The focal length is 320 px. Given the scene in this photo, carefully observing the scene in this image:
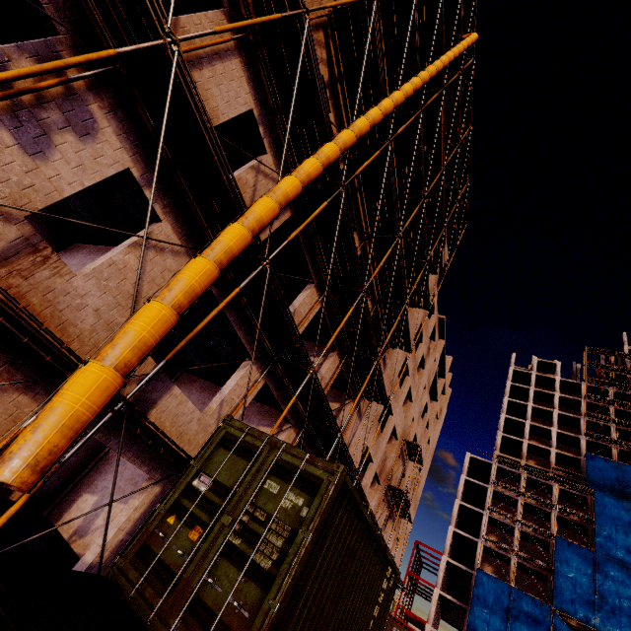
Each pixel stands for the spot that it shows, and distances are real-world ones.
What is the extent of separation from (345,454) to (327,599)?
8.68 m

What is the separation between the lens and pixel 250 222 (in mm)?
5418

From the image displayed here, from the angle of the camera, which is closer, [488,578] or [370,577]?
[370,577]

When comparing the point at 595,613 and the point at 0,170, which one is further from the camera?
the point at 595,613

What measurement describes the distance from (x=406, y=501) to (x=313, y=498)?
25.9m

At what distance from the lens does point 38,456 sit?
275 centimetres

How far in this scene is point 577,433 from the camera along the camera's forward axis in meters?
58.8

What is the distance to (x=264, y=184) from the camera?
9242 mm

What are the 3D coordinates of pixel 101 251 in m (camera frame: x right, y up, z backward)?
(-7.23, 2.14, -10.63)

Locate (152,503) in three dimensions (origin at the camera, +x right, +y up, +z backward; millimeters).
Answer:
(-4020, -4628, -7773)

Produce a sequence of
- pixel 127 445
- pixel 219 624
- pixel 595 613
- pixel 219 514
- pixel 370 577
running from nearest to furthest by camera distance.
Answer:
pixel 219 624, pixel 219 514, pixel 370 577, pixel 127 445, pixel 595 613

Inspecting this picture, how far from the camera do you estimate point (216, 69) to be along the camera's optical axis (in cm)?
737

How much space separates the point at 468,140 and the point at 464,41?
9.11m

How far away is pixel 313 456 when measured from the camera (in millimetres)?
4707

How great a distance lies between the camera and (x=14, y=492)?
39.1 ft

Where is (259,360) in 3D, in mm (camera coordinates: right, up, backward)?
(-1818, -1464, -10297)

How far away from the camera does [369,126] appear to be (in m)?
8.89

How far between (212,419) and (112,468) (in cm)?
844

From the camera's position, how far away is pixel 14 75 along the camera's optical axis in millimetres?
3439

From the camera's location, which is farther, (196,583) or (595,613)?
(595,613)

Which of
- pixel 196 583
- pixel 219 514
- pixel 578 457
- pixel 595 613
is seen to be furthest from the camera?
pixel 578 457

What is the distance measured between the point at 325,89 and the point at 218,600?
13.5 m

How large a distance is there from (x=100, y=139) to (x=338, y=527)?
7.63 metres
